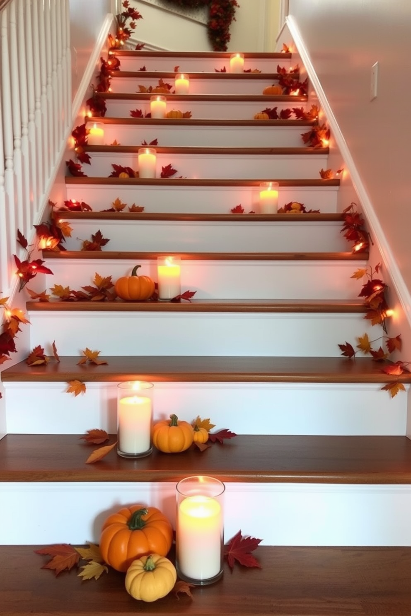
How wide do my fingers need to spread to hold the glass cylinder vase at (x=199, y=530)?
0.3ft

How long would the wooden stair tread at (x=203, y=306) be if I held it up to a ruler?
3.3ft

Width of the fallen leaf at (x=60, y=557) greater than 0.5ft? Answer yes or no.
no

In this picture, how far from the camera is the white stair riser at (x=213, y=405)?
6.2ft

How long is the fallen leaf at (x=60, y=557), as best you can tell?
0.3ft

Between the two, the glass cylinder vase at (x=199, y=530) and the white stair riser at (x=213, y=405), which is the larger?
the white stair riser

